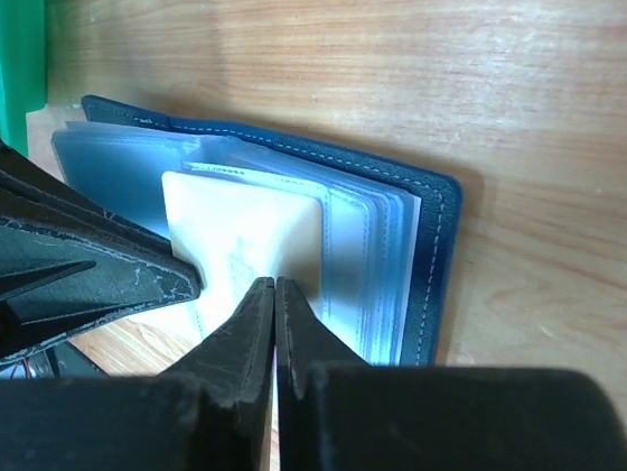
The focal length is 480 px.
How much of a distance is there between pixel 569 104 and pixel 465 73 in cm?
2.2

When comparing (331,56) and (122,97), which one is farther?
(122,97)

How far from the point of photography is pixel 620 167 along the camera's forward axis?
0.098m

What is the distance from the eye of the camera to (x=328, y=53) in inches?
5.08

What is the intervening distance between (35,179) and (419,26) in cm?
12.6

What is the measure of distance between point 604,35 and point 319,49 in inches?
2.60

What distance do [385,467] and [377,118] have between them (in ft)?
0.353

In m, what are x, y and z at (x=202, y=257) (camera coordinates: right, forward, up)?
(-0.038, 0.162, -0.007)

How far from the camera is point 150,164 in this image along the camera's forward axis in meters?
0.164

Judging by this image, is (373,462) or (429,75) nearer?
(373,462)

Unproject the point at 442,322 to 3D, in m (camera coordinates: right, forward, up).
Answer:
(0.036, 0.139, -0.024)

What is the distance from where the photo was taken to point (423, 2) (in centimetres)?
10.8

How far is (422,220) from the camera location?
4.79 inches

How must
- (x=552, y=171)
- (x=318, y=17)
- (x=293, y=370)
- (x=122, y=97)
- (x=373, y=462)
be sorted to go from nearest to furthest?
(x=373, y=462) < (x=293, y=370) < (x=552, y=171) < (x=318, y=17) < (x=122, y=97)

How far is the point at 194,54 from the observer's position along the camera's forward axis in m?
0.163

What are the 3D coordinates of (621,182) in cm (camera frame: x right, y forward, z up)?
(6.0, 9.8, 1.0)

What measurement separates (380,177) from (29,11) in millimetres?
176

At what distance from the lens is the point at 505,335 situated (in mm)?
128

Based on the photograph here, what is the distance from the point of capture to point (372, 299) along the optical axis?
0.448 ft

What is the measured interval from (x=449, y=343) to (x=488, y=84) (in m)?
0.072

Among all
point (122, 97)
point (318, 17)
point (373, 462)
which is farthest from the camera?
point (122, 97)

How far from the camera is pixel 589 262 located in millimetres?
108

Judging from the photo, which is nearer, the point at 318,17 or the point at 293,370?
the point at 293,370
